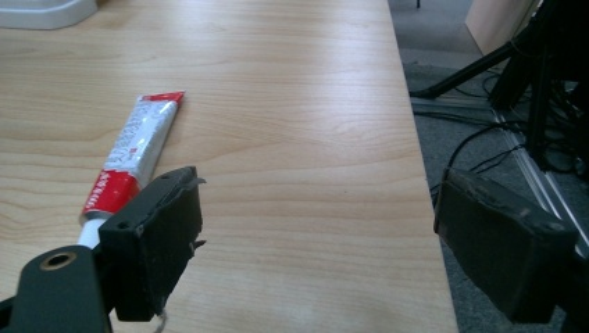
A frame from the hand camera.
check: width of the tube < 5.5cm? Yes.
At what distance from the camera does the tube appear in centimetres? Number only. 16.7
